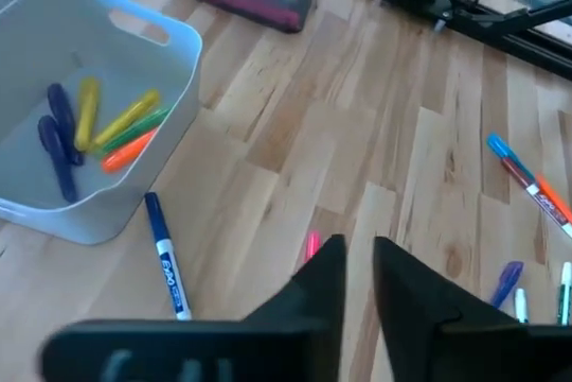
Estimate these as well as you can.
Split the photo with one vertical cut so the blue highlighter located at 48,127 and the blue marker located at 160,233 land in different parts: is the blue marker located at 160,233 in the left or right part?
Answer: right
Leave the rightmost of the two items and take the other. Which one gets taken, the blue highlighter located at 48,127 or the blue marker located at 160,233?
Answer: the blue highlighter
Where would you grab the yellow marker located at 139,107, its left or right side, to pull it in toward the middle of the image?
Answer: right
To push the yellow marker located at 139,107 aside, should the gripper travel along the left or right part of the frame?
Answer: left
